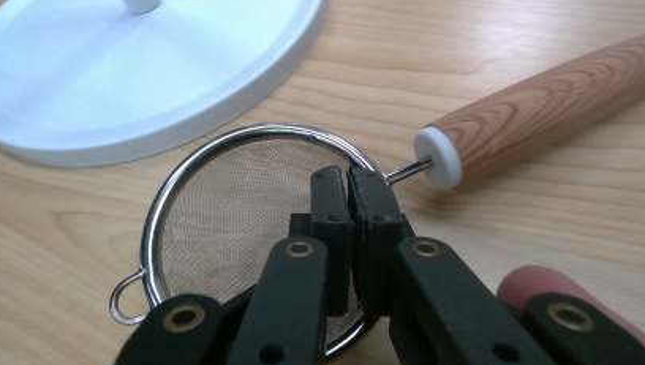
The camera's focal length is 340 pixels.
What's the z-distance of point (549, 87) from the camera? 11.2 cm
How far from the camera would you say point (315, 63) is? 16.6 cm
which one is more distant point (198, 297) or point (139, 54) point (139, 54)
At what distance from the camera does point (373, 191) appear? 8.6 cm
